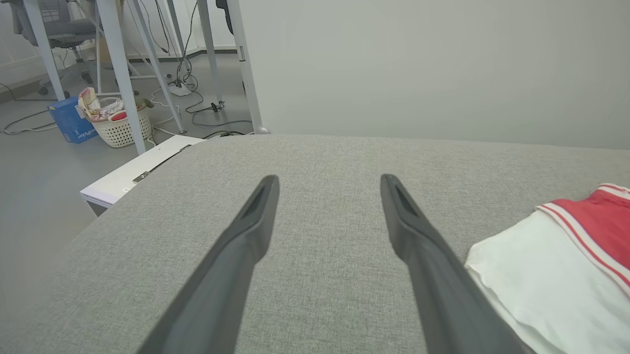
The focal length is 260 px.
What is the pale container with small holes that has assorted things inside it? It is a basket.
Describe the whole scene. Two grey gripper fingers reach over a grey textured surface, and a red and white cloth lies at the right edge. A plain pale panel stands behind the surface. At the upper left, a basket of items, a blue box, cables and furniture legs can be seen on a grey floor.
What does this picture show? It shows a robot gripper's two grey fingers over a grey fabric-like surface, with a folded red and white cloth at the right.
The pale wall at (x=430, y=53) — depth? About 20in.
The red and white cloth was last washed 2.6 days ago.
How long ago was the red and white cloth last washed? It was last washed 2.6 days ago.
